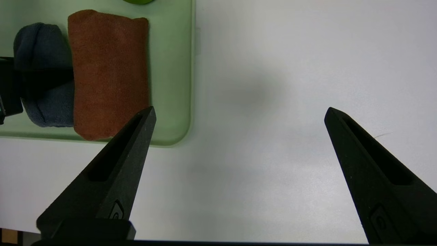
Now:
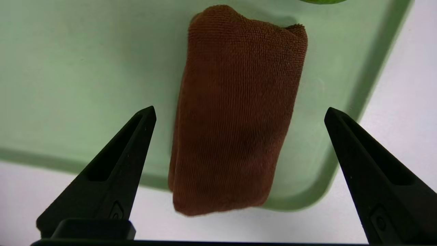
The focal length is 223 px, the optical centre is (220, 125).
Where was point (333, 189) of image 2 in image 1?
[205, 128]
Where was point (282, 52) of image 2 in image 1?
[119, 24]
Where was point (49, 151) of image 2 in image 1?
[19, 130]
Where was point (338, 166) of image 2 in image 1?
[199, 105]
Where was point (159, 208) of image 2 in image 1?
hidden
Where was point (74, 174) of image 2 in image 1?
[32, 143]
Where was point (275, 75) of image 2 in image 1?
[116, 35]
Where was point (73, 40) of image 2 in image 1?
hidden
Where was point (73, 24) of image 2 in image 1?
hidden
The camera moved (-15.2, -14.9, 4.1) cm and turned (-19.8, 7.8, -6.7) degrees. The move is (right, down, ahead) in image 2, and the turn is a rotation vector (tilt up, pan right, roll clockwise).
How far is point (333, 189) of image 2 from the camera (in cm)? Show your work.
In image 1: (205, 128)
Lens distortion: small
Corrected for the turn = (205, 128) rotated by (19.8, -7.8, 6.7) degrees = (176, 44)
Shift in x = 176 - 333 = -157 px
Pixels from centre = 176 - 220 = -44 px
Depth = (focal length * move right - pixels from centre * move ahead) / shift = (223 * (-15.2) - (-44) * 4.1) / (-157) = (-3389.6 - (-180.4)) / (-157) = -3209.2 / (-157) = 20.4 cm
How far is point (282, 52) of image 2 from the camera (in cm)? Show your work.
In image 1: (119, 24)
Lens distortion: small
Corrected for the turn = (119, 24) rotated by (19.8, -7.8, 6.7) degrees = (65, -128)
Shift in x = 65 - 282 = -217 px
Pixels from centre = 65 - 220 = -155 px
Depth = (focal length * move right - pixels from centre * move ahead) / shift = (223 * (-15.2) - (-155) * 4.1) / (-217) = (-3389.6 - (-635.5)) / (-217) = -2754.1 / (-217) = 12.7 cm
